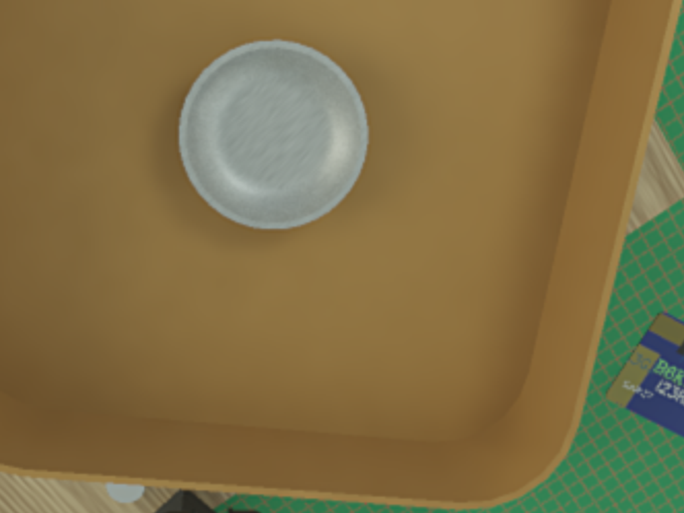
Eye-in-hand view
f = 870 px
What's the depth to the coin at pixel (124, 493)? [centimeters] 43.8 centimetres
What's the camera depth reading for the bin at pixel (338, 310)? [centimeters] 42.4 centimetres
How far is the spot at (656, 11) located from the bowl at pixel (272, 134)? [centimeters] 16.8 centimetres
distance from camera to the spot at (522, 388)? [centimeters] 44.8 centimetres
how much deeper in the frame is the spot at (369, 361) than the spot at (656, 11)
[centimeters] 7.7 centimetres
